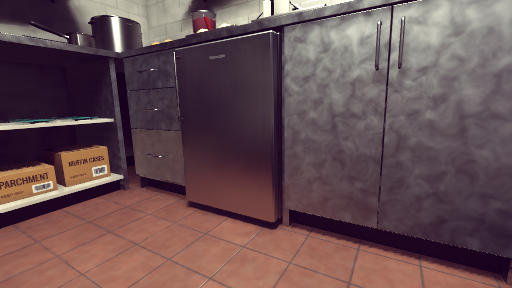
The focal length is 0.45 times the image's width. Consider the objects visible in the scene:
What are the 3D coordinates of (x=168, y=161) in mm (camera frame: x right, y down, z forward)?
(-525, 105, 1424)

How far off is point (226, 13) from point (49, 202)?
169.8cm

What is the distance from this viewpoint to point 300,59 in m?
0.92

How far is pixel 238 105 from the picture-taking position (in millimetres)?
1044

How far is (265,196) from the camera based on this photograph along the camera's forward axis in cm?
104.7

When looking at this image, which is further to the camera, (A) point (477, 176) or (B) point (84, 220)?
(B) point (84, 220)

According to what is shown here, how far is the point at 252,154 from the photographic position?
1.05 metres

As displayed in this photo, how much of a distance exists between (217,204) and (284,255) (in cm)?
44.9

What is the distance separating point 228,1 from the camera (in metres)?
1.81

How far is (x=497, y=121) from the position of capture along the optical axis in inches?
26.27

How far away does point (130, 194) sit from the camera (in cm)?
154.3

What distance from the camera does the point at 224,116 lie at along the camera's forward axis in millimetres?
1093

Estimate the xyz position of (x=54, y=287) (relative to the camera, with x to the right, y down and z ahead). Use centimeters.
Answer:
(-64.6, 46.0, 76.1)

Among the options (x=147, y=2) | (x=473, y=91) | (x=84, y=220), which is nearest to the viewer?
(x=473, y=91)

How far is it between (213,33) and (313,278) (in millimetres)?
1075

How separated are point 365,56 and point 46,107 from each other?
2.05 metres

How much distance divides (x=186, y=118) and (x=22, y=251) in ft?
2.80

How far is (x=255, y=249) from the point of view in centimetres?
93.4

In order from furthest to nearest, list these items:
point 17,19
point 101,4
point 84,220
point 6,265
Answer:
point 101,4, point 17,19, point 84,220, point 6,265

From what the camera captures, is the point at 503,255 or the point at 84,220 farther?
the point at 84,220

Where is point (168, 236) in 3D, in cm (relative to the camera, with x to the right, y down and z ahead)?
(-38.3, 40.5, 104.0)

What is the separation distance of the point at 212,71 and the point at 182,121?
0.32 metres

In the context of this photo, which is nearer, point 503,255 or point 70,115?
point 503,255
